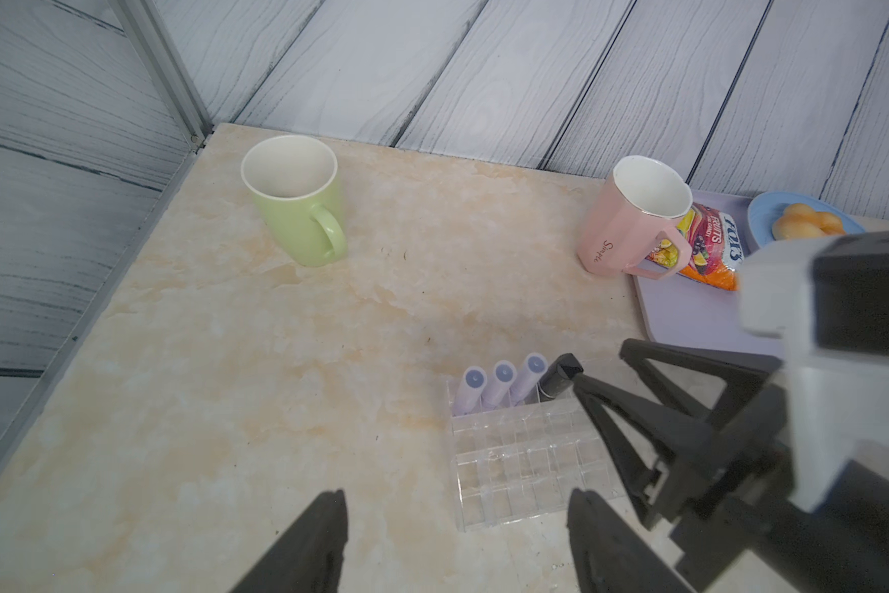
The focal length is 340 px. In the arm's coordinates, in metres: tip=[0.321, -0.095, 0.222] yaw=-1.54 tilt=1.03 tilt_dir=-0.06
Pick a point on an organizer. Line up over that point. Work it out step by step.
Organizer: at (528, 452)
Going straight down, the gripper lands at: (410, 522)
Error right in the picture ~ 0.103 m
Error up in the picture ~ 0.050 m
Picture right, in the arm's axes = (cos(yaw), sin(yaw)) = (cos(-1.54), sin(-1.54)) = (0.031, -1.000)
Picture up, in the arm's axes = (-sin(yaw), cos(yaw)) = (1.000, 0.031)
Move = error right * picture right + error up * picture up = 0.103 * (0.031, -1.000) + 0.050 * (1.000, 0.031) = (0.053, -0.101) m
Goal = tip + move = (0.321, -0.095) + (0.053, -0.101) = (0.374, -0.196) m
Length of the move = sqrt(0.053**2 + (-0.101)**2) = 0.114 m
Lined up already (within 0.02 m)? 0.114 >= 0.02, so no
